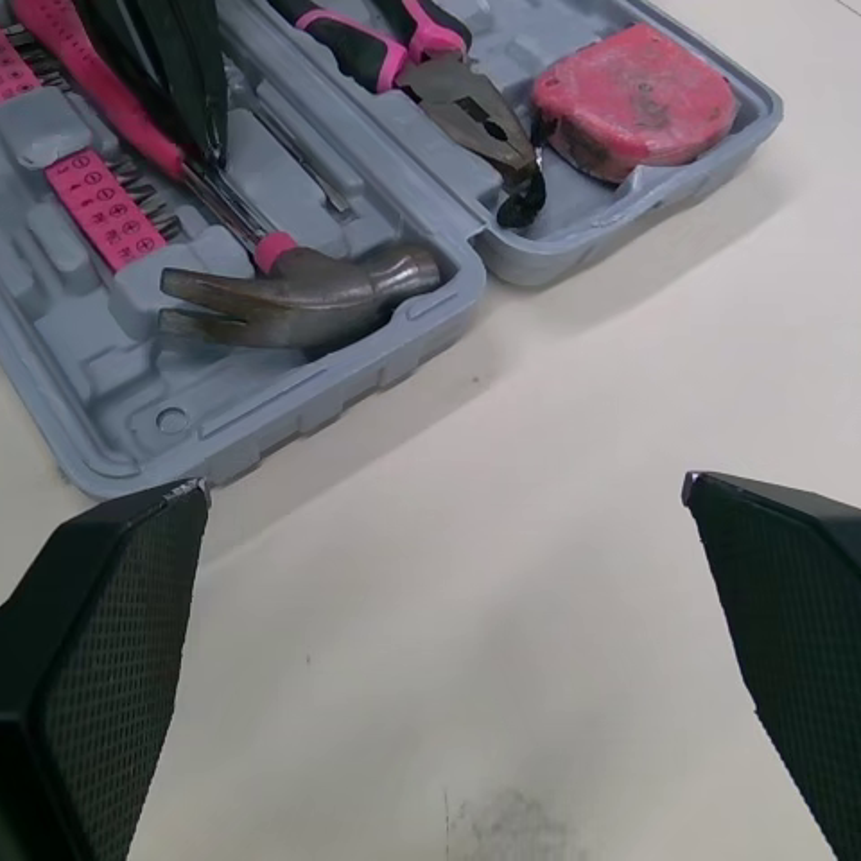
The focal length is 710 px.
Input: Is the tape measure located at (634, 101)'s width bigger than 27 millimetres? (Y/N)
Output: Y.
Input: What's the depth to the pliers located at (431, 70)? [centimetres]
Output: About 23.9 centimetres.
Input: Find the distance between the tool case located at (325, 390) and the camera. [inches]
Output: About 6.9 inches.
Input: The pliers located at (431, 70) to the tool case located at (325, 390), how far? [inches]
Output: About 5.2 inches.
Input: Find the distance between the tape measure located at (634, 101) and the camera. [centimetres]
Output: About 22.8 centimetres.
